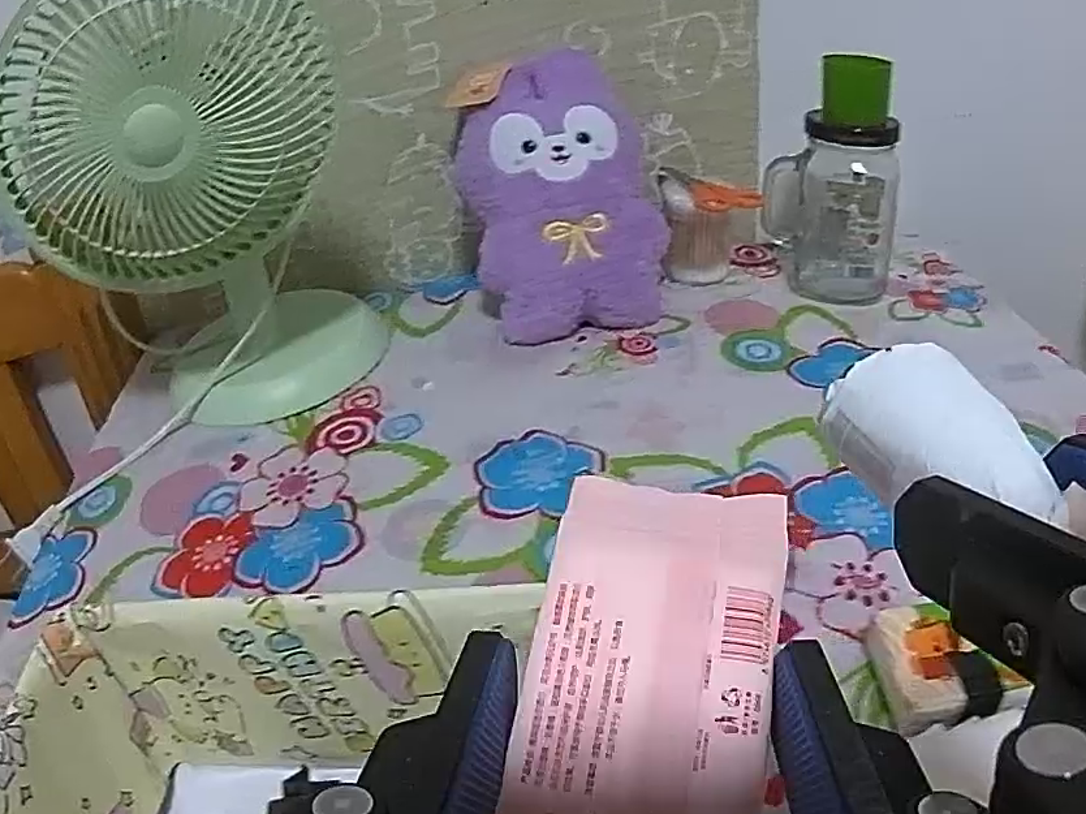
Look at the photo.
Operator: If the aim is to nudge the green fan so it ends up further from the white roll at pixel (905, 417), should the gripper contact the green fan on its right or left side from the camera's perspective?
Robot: right
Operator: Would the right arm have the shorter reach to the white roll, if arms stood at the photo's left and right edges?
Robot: yes
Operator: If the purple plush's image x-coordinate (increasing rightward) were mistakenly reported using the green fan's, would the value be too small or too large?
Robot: too small
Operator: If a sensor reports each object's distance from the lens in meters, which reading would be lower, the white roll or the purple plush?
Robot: the white roll
